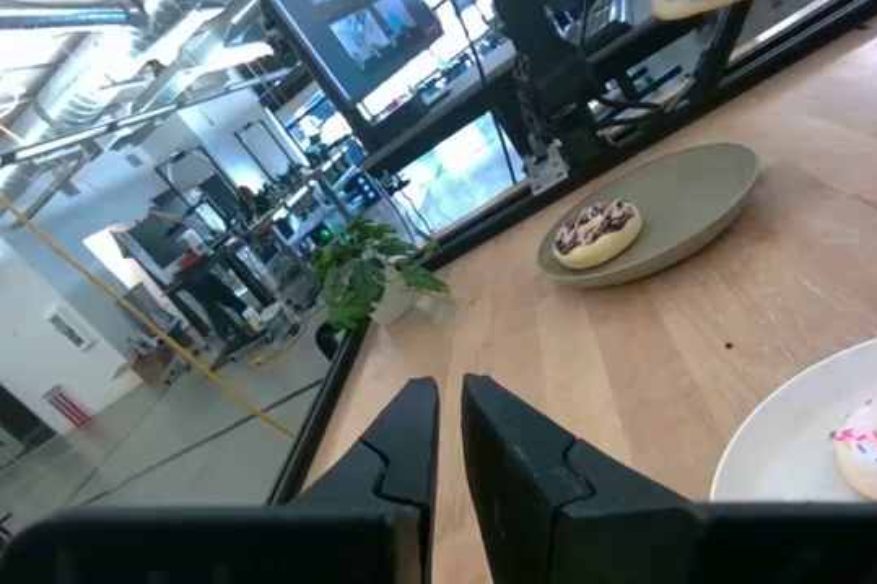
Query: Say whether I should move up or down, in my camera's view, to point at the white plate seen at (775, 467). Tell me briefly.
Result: In the picture, down.
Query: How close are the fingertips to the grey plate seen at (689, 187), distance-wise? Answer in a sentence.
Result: The grey plate seen at (689, 187) is 0.445 m away.
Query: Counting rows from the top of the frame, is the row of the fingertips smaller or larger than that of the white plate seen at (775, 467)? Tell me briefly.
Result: The row number is smaller for the fingertips.
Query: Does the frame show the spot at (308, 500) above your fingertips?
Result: No.
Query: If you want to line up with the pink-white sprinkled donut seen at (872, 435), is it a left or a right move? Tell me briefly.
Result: Right, no doubt.
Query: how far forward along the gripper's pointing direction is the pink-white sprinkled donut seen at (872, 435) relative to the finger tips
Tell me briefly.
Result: Still 0.077 m.
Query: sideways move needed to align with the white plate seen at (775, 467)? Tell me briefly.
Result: Roughly 0.156 m to the right.
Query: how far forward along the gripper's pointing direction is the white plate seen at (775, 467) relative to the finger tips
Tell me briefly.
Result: 0.092 m more.
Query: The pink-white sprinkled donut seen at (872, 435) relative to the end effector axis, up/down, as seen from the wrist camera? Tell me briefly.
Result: Should be 0.065 m down.
